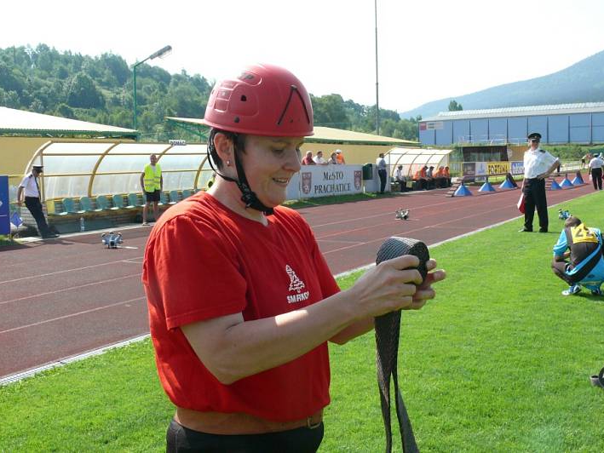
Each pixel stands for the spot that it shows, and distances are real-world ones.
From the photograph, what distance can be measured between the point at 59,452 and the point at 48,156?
55.1ft

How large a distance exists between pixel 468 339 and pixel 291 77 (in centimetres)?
493

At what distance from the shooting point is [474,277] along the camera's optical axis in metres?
9.47

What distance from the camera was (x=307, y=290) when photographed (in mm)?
2022

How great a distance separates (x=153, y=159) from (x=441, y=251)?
991 cm

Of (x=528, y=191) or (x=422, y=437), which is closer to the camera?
(x=422, y=437)

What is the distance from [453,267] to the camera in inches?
406

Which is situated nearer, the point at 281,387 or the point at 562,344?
the point at 281,387

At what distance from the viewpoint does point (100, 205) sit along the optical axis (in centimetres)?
2015

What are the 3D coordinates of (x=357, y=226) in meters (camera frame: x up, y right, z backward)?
(0.01, 1.51, -18.36)

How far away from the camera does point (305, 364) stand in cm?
198

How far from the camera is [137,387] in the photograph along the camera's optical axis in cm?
530

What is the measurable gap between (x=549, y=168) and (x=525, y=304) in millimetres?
6941

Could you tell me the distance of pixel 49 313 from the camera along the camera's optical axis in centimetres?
850

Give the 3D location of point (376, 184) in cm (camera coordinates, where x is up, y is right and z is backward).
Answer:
(204, 358, -3242)

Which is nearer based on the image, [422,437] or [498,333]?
[422,437]

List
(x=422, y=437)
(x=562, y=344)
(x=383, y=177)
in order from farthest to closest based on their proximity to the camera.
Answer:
(x=383, y=177)
(x=562, y=344)
(x=422, y=437)

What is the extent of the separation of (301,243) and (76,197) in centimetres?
1878

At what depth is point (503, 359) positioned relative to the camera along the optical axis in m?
5.73

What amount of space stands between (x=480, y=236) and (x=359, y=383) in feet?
33.0

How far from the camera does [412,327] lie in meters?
6.86

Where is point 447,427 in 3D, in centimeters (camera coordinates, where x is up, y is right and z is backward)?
(-133, 97, -445)

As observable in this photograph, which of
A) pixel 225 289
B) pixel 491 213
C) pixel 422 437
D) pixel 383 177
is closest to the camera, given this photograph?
pixel 225 289
